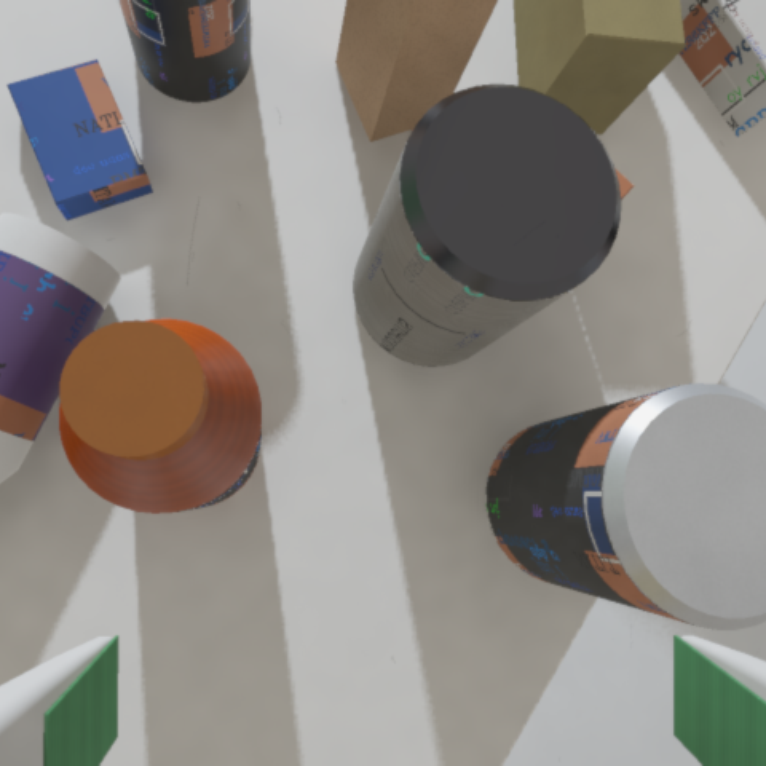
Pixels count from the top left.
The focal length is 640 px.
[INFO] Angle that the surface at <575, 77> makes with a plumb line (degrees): 0°
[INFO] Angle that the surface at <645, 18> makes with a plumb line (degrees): 90°
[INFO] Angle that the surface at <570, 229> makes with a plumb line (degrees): 90°
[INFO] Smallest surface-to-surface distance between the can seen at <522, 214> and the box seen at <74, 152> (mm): 99 mm
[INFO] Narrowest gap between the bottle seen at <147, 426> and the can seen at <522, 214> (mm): 63 mm
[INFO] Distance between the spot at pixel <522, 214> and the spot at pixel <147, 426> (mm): 129 mm
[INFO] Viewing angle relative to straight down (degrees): 15°
